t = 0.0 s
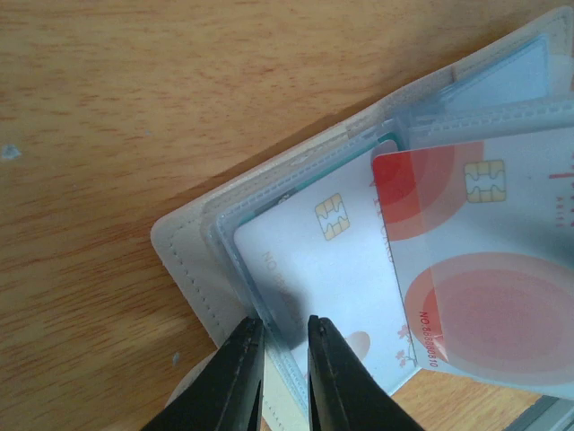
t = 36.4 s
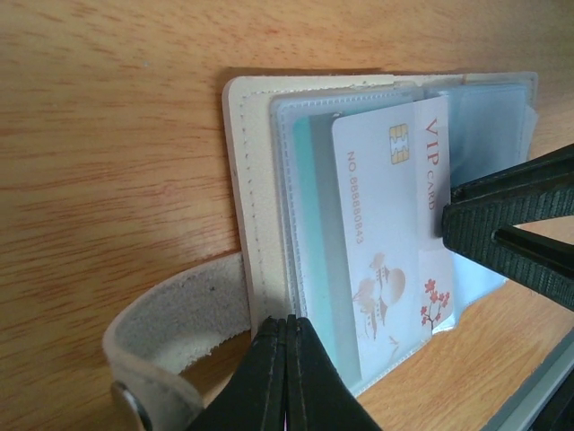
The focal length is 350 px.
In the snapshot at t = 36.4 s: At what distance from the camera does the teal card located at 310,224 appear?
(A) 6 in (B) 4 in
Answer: (B)
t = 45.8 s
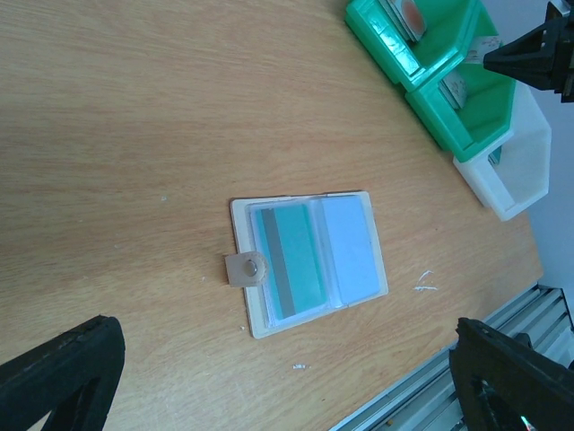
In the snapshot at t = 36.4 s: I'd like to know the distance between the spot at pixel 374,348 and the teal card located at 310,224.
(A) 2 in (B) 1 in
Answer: (A)
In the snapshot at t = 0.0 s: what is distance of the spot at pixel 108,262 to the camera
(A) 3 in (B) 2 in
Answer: (A)
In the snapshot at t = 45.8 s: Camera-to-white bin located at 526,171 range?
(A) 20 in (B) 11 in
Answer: (A)
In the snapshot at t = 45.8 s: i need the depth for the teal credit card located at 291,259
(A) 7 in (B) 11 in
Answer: (B)
